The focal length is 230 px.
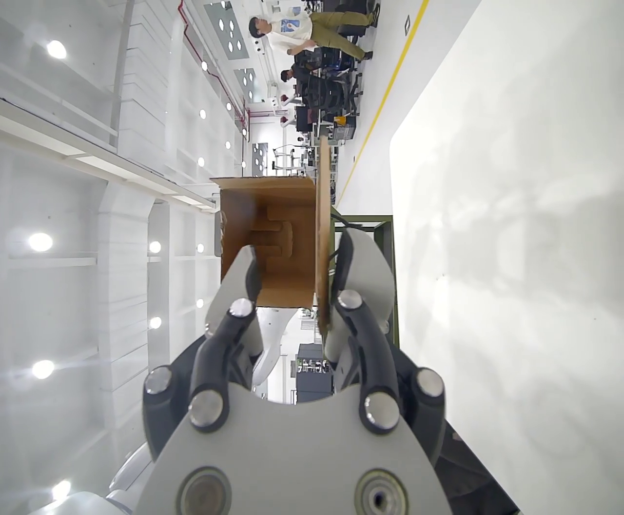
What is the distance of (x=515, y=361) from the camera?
24.4cm

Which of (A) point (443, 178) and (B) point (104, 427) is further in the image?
(B) point (104, 427)

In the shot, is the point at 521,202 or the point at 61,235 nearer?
the point at 521,202

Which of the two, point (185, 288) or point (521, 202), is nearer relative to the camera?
point (521, 202)

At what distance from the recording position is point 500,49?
230 mm

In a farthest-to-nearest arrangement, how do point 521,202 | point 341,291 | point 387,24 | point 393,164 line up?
1. point 387,24
2. point 393,164
3. point 521,202
4. point 341,291

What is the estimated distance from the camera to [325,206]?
0.331 feet

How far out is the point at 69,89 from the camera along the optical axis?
2.674 metres

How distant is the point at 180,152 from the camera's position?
176.18 inches

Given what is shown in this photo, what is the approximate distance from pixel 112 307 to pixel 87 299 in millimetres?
348

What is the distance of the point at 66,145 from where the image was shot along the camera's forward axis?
2.495 metres

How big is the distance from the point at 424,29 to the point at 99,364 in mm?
5543

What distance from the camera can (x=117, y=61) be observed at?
324.8cm

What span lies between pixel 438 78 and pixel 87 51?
14.968ft

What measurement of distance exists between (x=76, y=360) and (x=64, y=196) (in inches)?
89.72

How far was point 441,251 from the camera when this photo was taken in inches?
15.51

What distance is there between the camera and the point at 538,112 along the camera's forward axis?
0.198m

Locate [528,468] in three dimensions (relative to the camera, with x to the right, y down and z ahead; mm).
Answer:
(245, 235, 212)

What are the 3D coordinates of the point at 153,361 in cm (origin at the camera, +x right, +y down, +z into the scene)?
(-270.8, 203.8, 417.5)

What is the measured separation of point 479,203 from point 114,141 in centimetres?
451.6

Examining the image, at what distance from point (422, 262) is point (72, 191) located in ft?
14.218

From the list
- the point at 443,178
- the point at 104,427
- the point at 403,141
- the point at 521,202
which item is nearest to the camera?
the point at 521,202

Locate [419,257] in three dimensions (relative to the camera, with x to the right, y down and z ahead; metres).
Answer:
(0.244, 0.017, 0.481)
